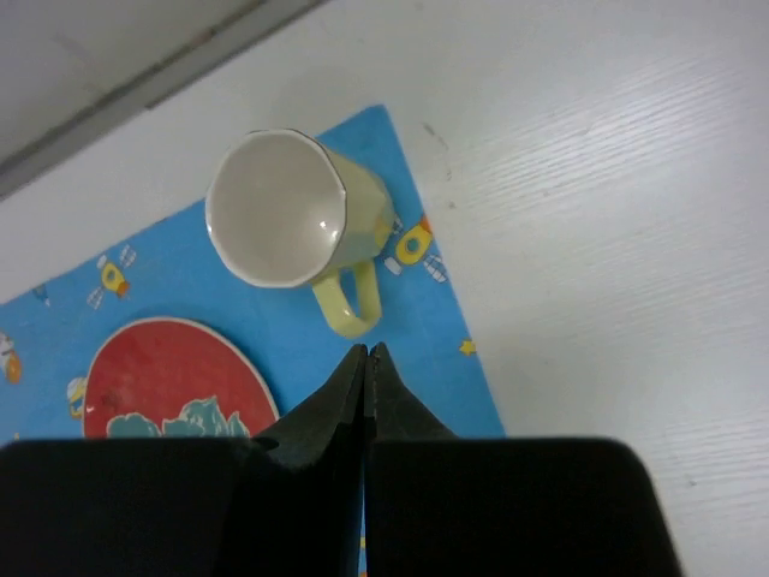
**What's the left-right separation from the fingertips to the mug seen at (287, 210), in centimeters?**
Should be 5.2 centimeters to the left.

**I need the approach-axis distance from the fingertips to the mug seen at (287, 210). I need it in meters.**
About 0.132 meters along the axis.

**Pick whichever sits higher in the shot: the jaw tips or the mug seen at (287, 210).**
In the shot, the mug seen at (287, 210) appears higher than the jaw tips.

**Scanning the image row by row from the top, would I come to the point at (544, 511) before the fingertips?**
No.

